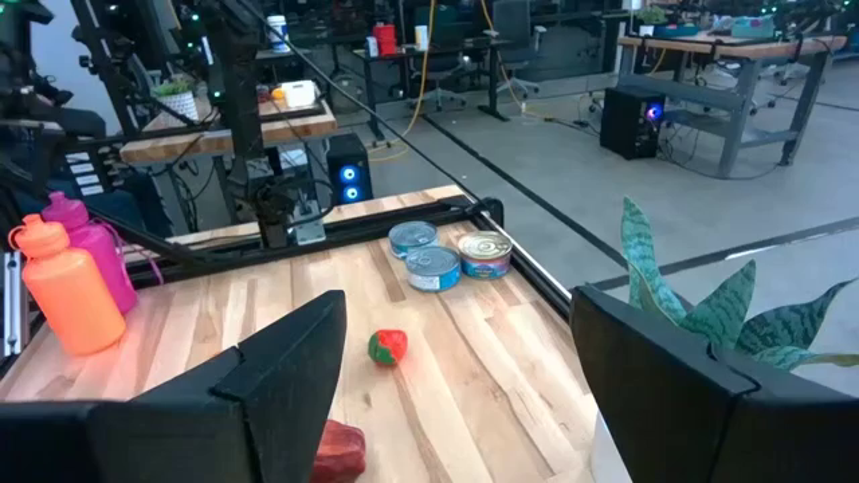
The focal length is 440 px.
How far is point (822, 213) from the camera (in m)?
2.537
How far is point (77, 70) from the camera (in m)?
1.625
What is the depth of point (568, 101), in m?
5.190
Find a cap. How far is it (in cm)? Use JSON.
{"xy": [40, 236], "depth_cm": 53.1}
